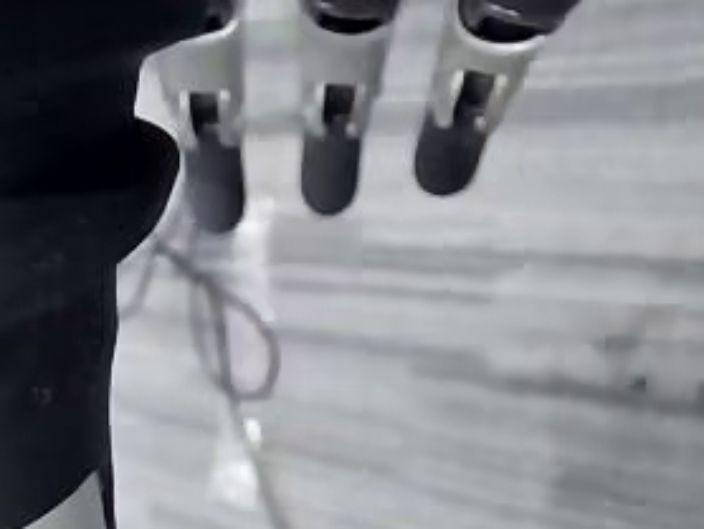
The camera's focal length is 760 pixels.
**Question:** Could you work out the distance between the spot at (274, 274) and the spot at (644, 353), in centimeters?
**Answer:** 39.2 centimeters

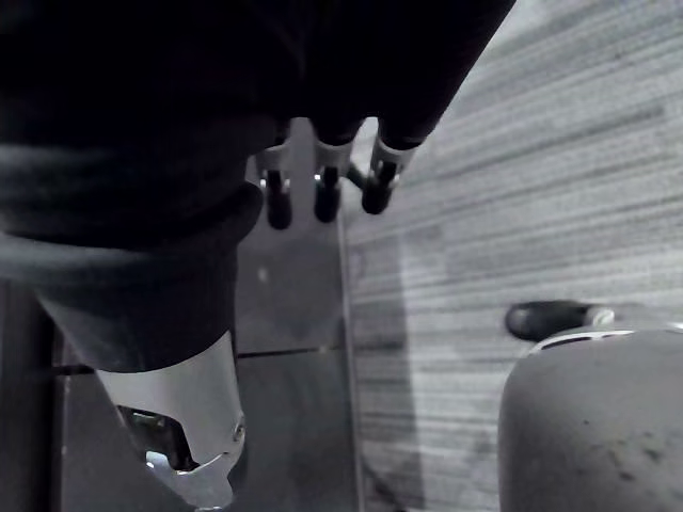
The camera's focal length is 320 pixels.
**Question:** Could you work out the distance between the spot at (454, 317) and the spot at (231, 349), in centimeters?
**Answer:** 56.4 centimeters

